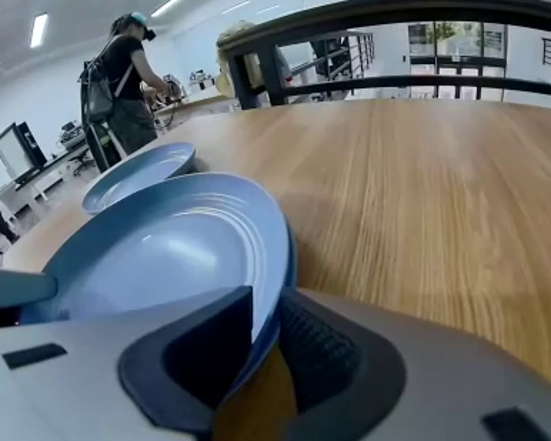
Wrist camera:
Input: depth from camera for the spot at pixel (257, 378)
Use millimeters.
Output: 127 mm
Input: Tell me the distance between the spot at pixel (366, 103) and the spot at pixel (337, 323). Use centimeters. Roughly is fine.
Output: 51 cm
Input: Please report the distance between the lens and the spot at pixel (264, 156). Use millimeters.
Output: 349 mm
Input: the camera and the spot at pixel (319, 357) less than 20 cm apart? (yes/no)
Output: yes
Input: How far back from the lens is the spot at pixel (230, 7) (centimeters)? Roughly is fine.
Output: 349 cm
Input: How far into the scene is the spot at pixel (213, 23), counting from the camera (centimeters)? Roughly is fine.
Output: 385 cm
